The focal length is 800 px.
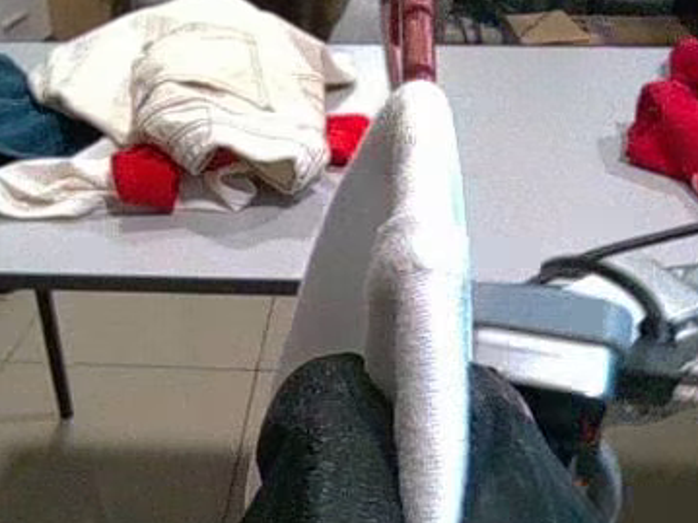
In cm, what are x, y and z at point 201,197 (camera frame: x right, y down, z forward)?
(-14.2, -6.1, 77.5)

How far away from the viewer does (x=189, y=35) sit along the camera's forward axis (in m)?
0.853

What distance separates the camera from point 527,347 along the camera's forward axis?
0.236m

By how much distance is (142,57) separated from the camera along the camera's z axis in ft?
2.765

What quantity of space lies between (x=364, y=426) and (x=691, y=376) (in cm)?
27.1

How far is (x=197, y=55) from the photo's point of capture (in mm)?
824

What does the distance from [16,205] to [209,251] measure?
20.1 centimetres

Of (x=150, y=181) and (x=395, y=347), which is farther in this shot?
(x=150, y=181)

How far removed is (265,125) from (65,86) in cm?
24.8

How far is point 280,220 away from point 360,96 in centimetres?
34.6

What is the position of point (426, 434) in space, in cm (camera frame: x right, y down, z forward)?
(0.7, 1.5, 6.8)

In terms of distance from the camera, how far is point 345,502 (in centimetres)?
6.1

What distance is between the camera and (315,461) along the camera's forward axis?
65 millimetres

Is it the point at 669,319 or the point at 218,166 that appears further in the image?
the point at 218,166

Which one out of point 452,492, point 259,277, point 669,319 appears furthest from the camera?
point 259,277

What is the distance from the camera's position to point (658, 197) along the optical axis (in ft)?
2.604

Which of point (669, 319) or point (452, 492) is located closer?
point (452, 492)

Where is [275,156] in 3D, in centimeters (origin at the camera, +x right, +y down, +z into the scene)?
(-6.6, -9.4, 73.3)

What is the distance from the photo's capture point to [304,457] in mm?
66

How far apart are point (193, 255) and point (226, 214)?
79 mm

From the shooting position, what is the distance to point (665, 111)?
0.855 m

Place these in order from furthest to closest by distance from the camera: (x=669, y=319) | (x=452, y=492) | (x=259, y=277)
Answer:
(x=259, y=277) > (x=669, y=319) > (x=452, y=492)

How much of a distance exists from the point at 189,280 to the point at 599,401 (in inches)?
18.79
